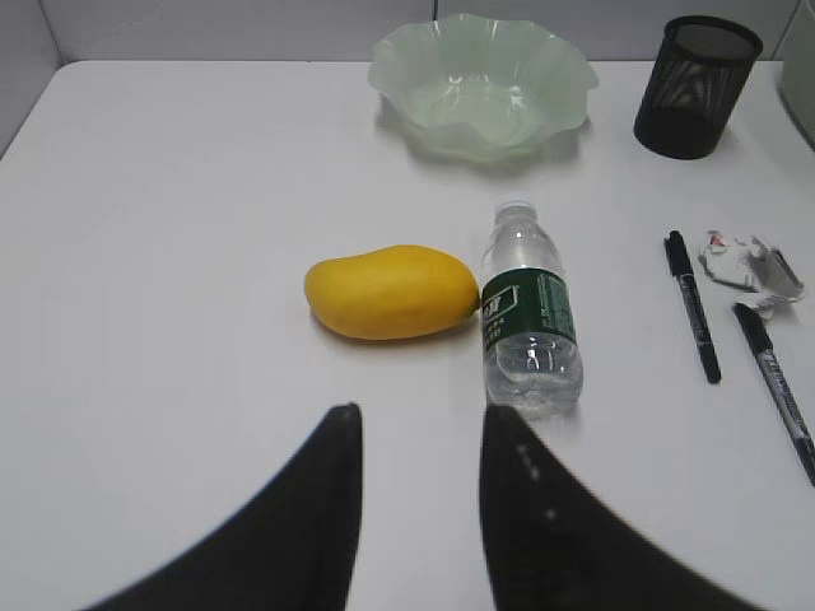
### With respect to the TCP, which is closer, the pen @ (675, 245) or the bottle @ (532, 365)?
the bottle

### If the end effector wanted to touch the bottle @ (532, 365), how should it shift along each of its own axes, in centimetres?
7 cm to the right; 10 cm down; 23 cm forward

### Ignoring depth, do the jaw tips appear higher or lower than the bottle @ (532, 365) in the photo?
lower

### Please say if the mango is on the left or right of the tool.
left

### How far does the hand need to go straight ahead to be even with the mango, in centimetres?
approx. 28 cm

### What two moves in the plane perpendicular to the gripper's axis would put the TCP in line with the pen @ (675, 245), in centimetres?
21 cm to the right; 8 cm down

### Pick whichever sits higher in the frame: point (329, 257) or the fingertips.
point (329, 257)

